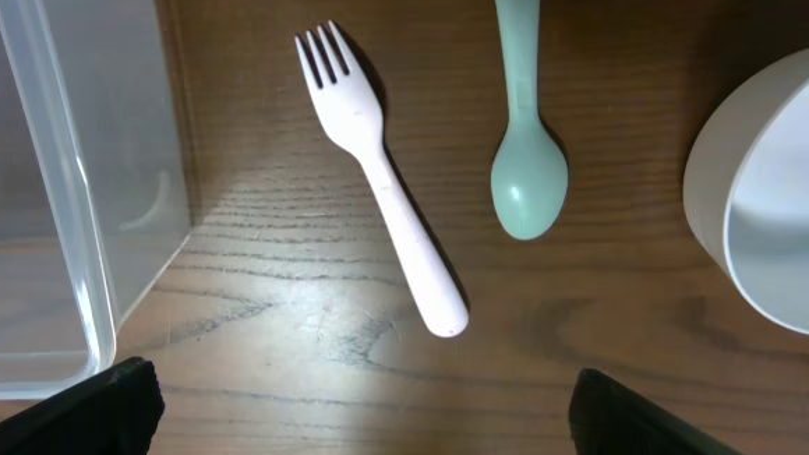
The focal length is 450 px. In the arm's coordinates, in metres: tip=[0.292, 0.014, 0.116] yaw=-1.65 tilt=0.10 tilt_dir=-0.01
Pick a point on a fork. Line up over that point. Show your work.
Fork: at (345, 102)
Spot straight below the gripper: (361, 220)
Gap right in the picture ≈ -0.007 m
Gap up in the picture ≈ 0.055 m
Picture right, in the arm's axes = (cos(yaw), sin(yaw)) = (cos(-1.65), sin(-1.65)) = (-0.079, -0.997)
Picture up, in the arm's axes = (-sin(yaw), cos(yaw)) = (0.997, -0.079)
Move = gap right × picture right + gap up × picture up = -0.007 × (-0.079, -0.997) + 0.055 × (0.997, -0.079) = (0.055, 0.003) m
Goal = tip + move = (0.292, 0.014) + (0.055, 0.003) = (0.347, 0.017) m
Distance to move = √(0.055² + 0.003²) = 0.055 m
Lined up before the move (within 0.02 m)? 0.055 ≥ 0.02, so no
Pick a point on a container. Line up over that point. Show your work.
Container: at (38, 316)
Spot straight below the gripper: (361, 220)
Gap right in the picture ≈ -0.173 m
Gap up in the picture ≈ -0.056 m
Picture right, in the arm's axes = (cos(yaw), sin(yaw)) = (cos(-1.65), sin(-1.65)) = (-0.079, -0.997)
Picture up, in the arm's axes = (-sin(yaw), cos(yaw)) = (0.997, -0.079)
Move = gap right × picture right + gap up × picture up = -0.173 × (-0.079, -0.997) + (-0.056) × (0.997, -0.079) = (-0.042, 0.177) m
Goal = tip + move = (0.292, 0.014) + (-0.042, 0.177) = (0.250, 0.191) m
Distance to move = √((-0.042)² + 0.177²) = 0.182 m
Lined up before the move (within 0.02 m)? 0.182 ≥ 0.02, so no
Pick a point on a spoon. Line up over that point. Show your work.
Spoon: at (527, 179)
Spot straight below the gripper: (361, 220)
Gap right in the picture ≈ 0.072 m
Gap up in the picture ≈ 0.023 m
Picture right, in the arm's axes = (cos(yaw), sin(yaw)) = (cos(-1.65), sin(-1.65)) = (-0.079, -0.997)
Picture up, in the arm's axes = (-sin(yaw), cos(yaw)) = (0.997, -0.079)
Move = gap right × picture right + gap up × picture up = 0.072 × (-0.079, -0.997) + 0.023 × (0.997, -0.079) = (0.017, -0.074) m
Goal = tip + move = (0.292, 0.014) + (0.017, -0.074) = (0.309, -0.060) m
Distance to move = √(0.017² + (-0.074)²) = 0.076 m
Lined up before the move (within 0.02 m)? 0.076 ≥ 0.02, so no
